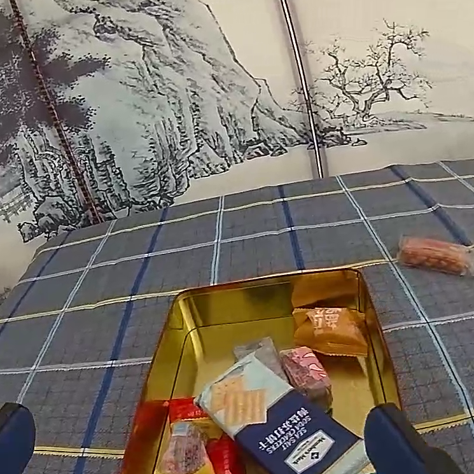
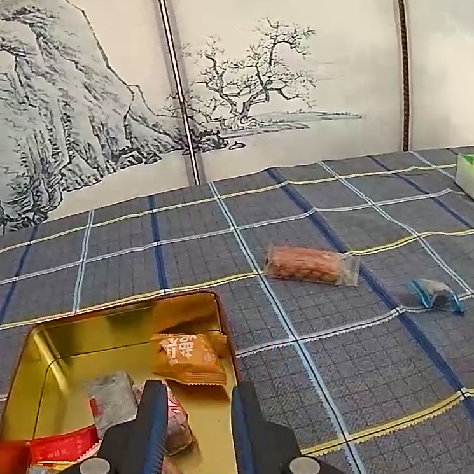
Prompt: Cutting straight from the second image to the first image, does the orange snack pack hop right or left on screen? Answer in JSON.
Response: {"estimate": "right"}

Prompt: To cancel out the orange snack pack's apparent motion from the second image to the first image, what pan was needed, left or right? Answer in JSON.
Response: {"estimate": "right"}

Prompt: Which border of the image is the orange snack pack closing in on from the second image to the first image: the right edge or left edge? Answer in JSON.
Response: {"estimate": "right edge"}

